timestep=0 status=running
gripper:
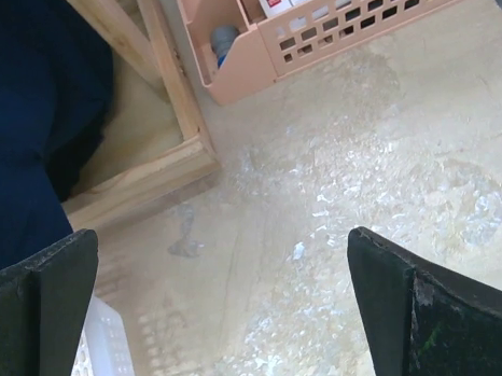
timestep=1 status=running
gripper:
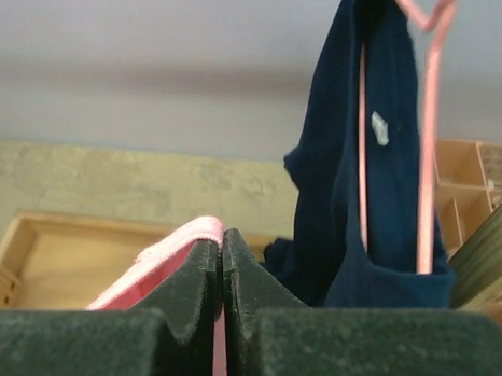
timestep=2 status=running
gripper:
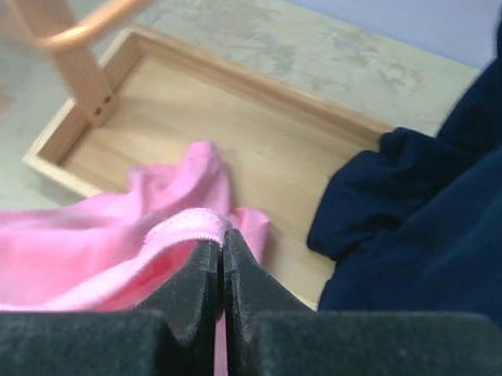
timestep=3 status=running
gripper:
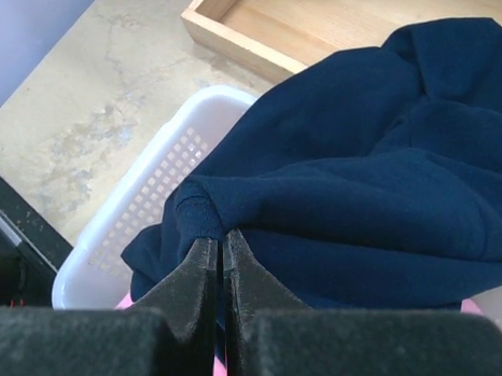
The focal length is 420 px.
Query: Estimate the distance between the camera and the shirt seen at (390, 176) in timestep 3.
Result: The shirt seen at (390, 176) in timestep 3 is at a depth of 21.6 centimeters.
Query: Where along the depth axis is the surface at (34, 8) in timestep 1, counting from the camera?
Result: From the look of it, the surface at (34, 8) in timestep 1 is 53.7 centimeters from the camera.
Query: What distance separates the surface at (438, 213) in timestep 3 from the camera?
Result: The distance between the lens and the surface at (438, 213) in timestep 3 is 19.4 centimeters.
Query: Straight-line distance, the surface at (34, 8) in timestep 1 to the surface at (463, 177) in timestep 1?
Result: The vector from the surface at (34, 8) in timestep 1 to the surface at (463, 177) in timestep 1 has a length of 63.9 centimeters.
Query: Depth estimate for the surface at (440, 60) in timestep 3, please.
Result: The surface at (440, 60) in timestep 3 lies at roughly 38.5 centimeters from the camera.
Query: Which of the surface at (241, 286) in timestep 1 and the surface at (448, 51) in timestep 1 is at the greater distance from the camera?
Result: Between the surface at (448, 51) in timestep 1 and the surface at (241, 286) in timestep 1, the one that lies farther from the camera is the surface at (448, 51) in timestep 1.
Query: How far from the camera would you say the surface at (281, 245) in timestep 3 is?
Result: The surface at (281, 245) in timestep 3 is at a depth of 15.9 centimeters.
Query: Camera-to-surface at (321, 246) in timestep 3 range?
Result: The estimated depth of the surface at (321, 246) in timestep 3 from the camera is 16.8 centimeters.
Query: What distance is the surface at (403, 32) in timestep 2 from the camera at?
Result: From the lens, the surface at (403, 32) in timestep 2 is about 59.2 centimeters away.
